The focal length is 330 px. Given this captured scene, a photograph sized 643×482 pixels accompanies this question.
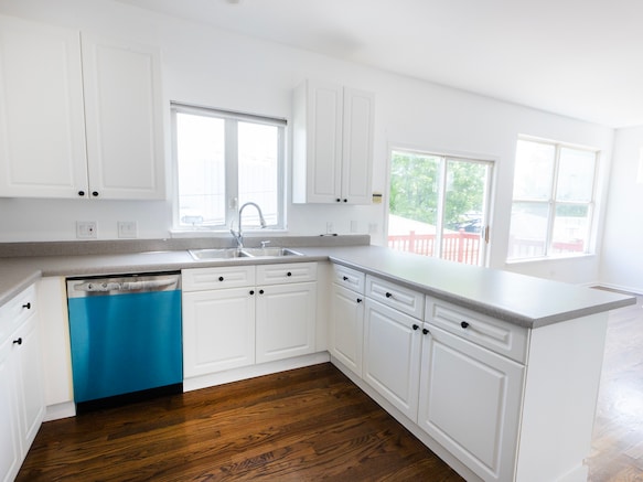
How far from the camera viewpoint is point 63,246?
223cm

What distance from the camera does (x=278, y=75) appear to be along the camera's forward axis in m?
2.80

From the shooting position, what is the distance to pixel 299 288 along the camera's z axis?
96.6 inches

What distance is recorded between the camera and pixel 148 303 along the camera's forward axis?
6.65 ft

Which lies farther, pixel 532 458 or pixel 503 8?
pixel 503 8

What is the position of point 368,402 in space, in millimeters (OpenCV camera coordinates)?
(309, 1049, 2167)

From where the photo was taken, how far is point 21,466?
1.59 metres

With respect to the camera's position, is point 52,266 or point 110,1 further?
point 110,1

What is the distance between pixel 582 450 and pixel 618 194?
540 cm

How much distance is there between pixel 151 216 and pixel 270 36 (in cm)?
169

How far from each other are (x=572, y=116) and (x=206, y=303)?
17.6 ft

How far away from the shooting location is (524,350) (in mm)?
1225

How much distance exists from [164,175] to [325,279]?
1.34 m

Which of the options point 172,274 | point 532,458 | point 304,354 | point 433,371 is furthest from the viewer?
point 304,354

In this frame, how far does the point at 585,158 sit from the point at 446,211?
305cm

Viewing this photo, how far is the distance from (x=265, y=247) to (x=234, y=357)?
0.90m

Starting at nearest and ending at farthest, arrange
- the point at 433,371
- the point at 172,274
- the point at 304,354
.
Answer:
the point at 433,371 < the point at 172,274 < the point at 304,354

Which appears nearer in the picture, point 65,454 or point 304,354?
point 65,454

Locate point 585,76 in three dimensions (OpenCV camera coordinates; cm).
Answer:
(256, -160, 321)

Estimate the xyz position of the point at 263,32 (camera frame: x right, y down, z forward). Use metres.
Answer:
(-0.45, -1.62, 2.60)

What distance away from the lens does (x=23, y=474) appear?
155 centimetres

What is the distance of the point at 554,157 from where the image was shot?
4.74m

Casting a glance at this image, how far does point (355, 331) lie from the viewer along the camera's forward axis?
7.42 ft
